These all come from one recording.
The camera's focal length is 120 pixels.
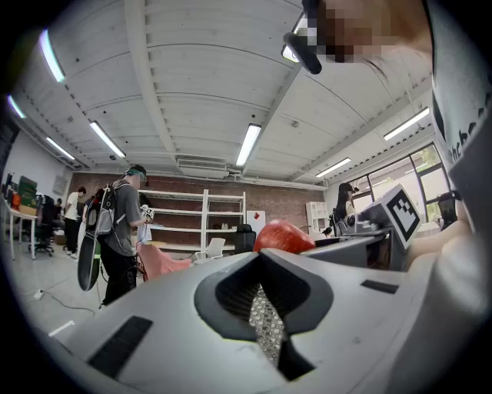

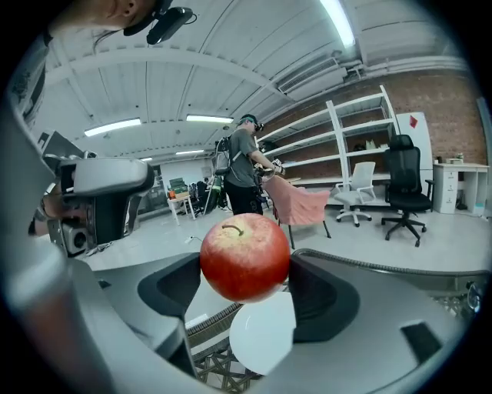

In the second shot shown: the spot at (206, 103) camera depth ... 7.0 feet.
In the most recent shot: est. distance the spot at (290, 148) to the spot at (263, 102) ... 4.8 feet.
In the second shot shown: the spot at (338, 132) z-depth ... 4.7 feet.
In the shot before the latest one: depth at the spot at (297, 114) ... 5.3 feet.
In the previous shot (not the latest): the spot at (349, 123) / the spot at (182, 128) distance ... 10.4 feet.
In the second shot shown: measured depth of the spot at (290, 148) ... 7.7 feet.
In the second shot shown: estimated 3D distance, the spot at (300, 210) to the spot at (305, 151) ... 6.5 feet.
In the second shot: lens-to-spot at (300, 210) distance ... 3.7 feet.
